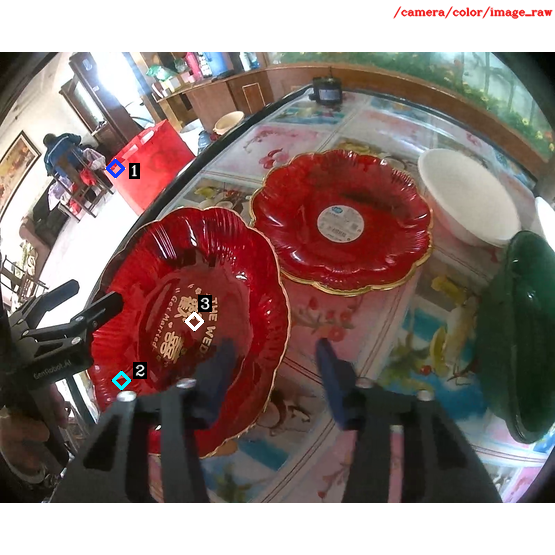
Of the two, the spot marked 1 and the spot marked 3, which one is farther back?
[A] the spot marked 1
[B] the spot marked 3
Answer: [A]
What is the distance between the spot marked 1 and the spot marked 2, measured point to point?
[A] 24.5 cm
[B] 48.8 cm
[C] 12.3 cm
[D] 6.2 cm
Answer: [B]
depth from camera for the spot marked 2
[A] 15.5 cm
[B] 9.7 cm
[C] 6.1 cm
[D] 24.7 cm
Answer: [A]
